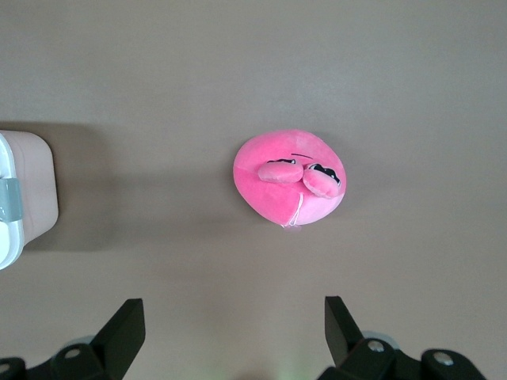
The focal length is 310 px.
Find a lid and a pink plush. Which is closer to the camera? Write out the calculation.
Lid: pixel (11, 210), depth ≈ 45.8 cm
Pink plush: pixel (289, 176), depth ≈ 40.8 cm
Compare the depths: 40.8 < 45.8
Closer to the camera: pink plush
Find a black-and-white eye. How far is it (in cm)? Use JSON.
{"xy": [315, 166], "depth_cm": 43.1}
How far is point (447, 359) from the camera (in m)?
0.09
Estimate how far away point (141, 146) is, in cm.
57.9
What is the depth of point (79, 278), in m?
0.64
